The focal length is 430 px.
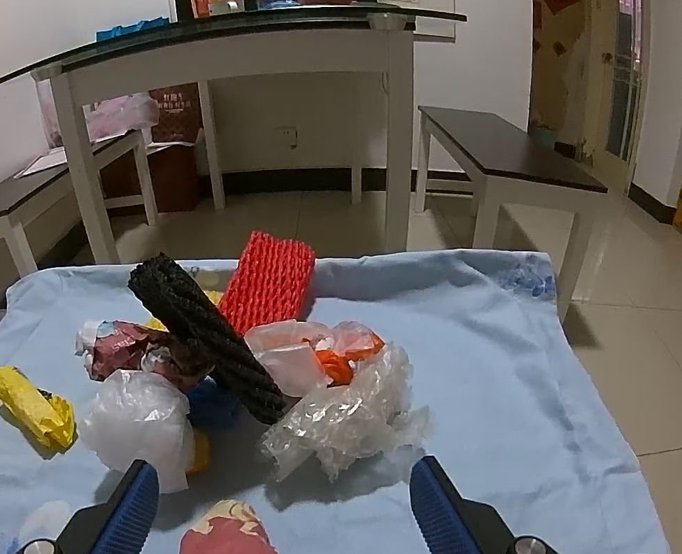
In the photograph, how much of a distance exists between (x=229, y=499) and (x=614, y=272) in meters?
1.753

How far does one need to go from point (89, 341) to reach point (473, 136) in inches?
44.48

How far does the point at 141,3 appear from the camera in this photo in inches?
57.73

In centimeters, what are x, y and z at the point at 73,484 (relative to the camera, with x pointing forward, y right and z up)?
(19.8, -16.0, -11.9)

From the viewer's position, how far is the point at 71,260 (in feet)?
4.828

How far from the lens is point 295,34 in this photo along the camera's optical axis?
0.619m

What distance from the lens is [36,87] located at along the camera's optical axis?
1.197 metres

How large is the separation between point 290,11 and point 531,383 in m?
0.513

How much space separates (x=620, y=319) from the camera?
1.225 metres

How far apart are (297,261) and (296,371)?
127mm

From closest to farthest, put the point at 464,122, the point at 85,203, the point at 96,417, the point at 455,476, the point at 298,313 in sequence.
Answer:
the point at 96,417, the point at 455,476, the point at 298,313, the point at 85,203, the point at 464,122

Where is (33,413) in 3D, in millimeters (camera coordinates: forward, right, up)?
(216, -197, -81)

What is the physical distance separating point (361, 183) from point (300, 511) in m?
1.829

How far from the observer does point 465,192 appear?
1.959m

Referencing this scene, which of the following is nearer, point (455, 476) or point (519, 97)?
point (455, 476)

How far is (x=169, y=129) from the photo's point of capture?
64.81 inches

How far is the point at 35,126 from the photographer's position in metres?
1.231

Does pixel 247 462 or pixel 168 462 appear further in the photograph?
pixel 247 462

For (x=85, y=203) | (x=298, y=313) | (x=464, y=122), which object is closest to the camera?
(x=298, y=313)

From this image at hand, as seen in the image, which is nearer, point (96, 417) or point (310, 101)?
point (96, 417)

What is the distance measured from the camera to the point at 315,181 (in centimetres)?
194.3

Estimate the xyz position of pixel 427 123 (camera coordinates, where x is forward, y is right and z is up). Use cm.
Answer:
(144.1, 31.3, 54.8)

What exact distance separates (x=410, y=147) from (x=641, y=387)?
900 millimetres
